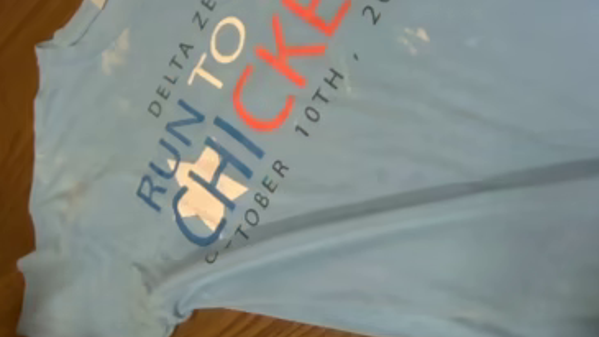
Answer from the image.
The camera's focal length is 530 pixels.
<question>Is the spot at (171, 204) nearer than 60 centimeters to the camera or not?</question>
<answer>Yes.</answer>
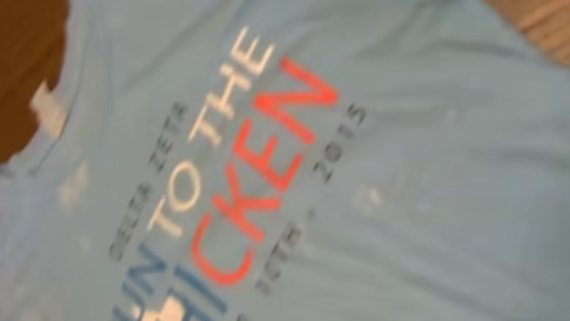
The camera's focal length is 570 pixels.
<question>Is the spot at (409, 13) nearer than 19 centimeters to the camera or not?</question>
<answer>No.</answer>
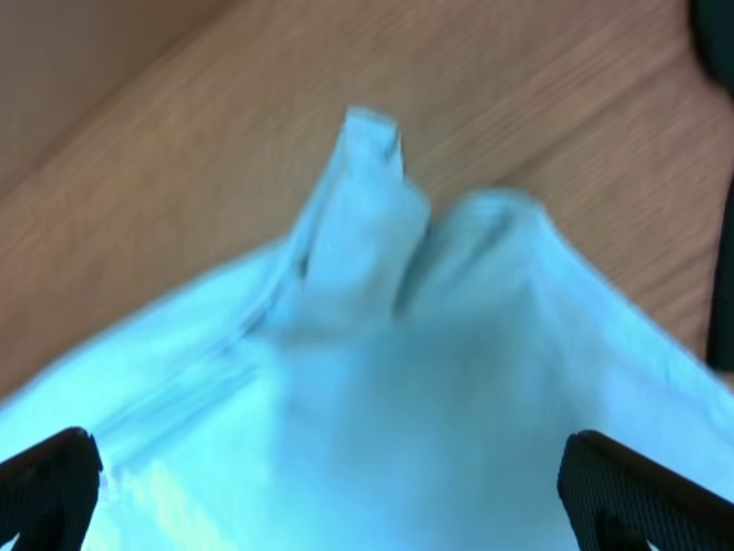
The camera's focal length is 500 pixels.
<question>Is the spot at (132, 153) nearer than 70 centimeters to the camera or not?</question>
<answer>Yes.</answer>
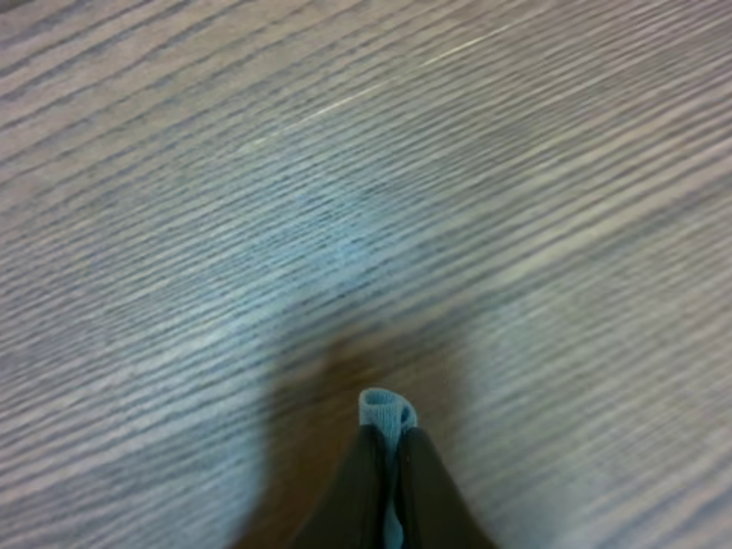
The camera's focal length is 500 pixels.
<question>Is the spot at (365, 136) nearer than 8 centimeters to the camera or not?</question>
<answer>No.</answer>
